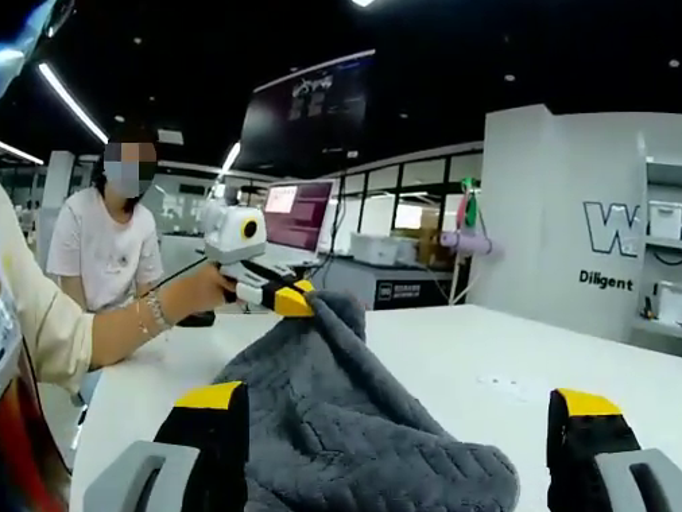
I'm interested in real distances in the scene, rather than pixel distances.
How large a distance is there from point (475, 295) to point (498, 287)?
0.890 feet

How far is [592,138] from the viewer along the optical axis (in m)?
1.746

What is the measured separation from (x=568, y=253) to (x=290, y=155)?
2.482 m

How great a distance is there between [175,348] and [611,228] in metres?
2.891

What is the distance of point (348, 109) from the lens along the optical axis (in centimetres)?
73.0

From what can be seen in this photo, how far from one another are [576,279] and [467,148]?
2.568 meters

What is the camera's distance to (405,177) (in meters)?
4.948

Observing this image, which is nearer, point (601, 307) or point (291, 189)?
point (291, 189)

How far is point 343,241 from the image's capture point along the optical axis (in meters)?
6.442

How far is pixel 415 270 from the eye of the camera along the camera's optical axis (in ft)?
8.491

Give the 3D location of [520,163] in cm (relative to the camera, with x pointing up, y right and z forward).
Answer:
(96.2, 177.3, 235.2)

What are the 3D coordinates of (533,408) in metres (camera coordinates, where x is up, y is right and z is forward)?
(-0.228, 0.269, 0.301)

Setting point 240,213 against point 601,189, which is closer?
point 240,213

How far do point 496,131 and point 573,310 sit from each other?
6.733 feet

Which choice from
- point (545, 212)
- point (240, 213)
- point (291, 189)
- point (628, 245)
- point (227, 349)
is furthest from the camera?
point (545, 212)

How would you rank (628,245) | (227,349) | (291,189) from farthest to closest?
(628,245), (291,189), (227,349)

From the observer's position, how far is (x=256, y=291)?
32.6 cm

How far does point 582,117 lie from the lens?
1.805m

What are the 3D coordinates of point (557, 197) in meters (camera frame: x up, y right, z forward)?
(0.580, 2.007, 2.083)

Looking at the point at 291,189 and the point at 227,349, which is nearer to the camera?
the point at 227,349

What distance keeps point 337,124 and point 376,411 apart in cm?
73.0

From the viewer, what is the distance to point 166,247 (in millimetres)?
3346

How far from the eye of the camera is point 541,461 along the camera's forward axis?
189 millimetres
